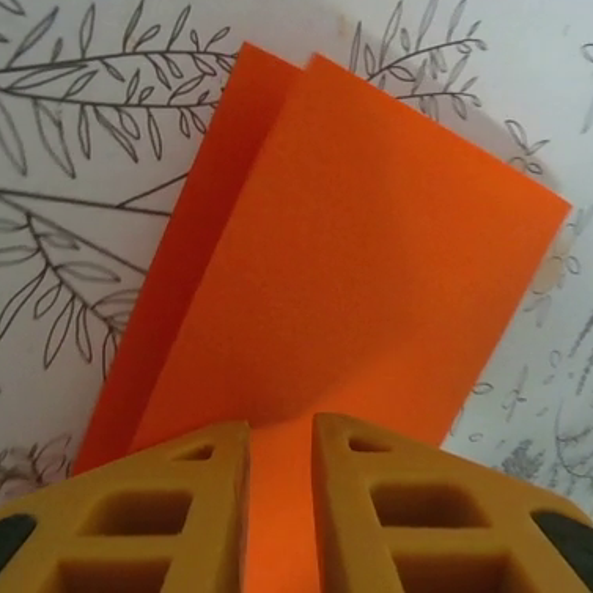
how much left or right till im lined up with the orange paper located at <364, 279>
13 millimetres right
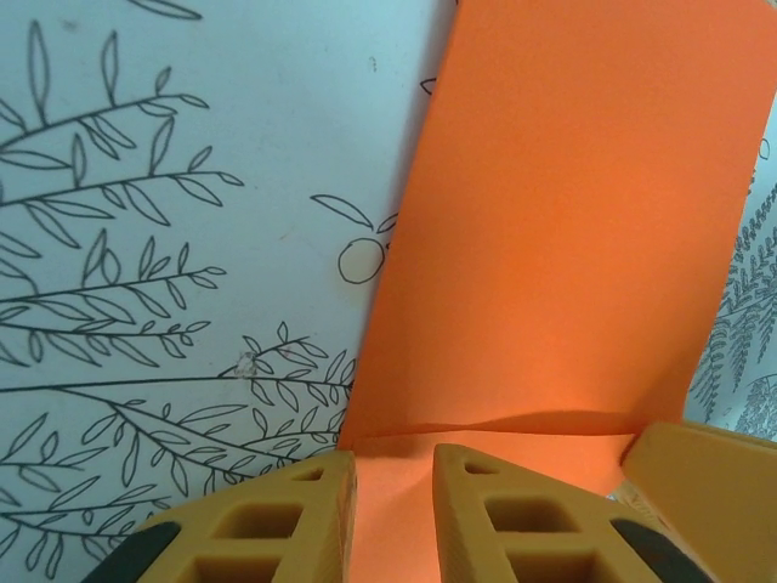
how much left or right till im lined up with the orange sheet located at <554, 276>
34 millimetres right
